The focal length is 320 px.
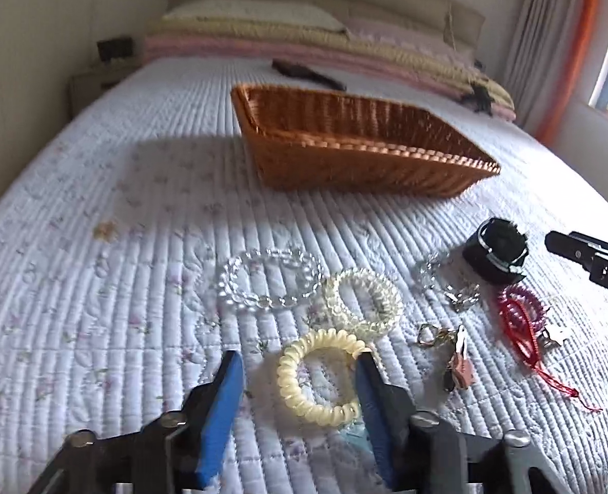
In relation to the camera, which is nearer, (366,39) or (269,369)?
(269,369)

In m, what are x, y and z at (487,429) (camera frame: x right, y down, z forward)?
(0.111, 0.106, 0.143)

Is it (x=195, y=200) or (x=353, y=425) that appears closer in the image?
(x=353, y=425)

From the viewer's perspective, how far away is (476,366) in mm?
178

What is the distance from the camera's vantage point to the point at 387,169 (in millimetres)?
279

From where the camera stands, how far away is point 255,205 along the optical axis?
0.263 m

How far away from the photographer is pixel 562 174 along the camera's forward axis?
2.595 feet

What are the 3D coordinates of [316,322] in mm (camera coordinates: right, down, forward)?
(7, 45, 184)

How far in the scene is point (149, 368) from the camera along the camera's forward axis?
142mm

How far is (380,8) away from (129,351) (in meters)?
1.965

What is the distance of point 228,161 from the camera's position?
0.315 m

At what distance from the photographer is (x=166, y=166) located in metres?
0.290

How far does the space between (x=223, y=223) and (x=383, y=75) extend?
117.8 cm

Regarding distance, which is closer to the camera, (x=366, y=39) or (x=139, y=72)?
(x=139, y=72)

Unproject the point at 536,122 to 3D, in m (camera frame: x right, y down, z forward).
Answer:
(1.584, -0.899, 1.625)

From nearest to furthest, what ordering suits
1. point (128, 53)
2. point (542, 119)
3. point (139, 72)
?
1. point (139, 72)
2. point (128, 53)
3. point (542, 119)

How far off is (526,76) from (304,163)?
240.7 cm

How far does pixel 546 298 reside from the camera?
0.803 feet

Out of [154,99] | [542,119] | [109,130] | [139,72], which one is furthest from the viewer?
[542,119]

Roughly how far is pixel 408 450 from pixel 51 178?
374 millimetres

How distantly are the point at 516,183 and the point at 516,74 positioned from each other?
6.717 ft

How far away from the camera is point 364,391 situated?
9.8cm

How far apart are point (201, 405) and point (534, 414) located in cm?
21.2
